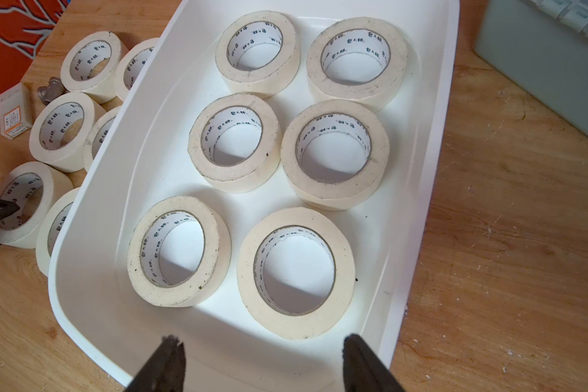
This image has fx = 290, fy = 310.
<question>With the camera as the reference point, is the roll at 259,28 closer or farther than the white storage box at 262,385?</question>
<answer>farther</answer>
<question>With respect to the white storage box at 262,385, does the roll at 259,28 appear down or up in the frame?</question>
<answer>up</answer>
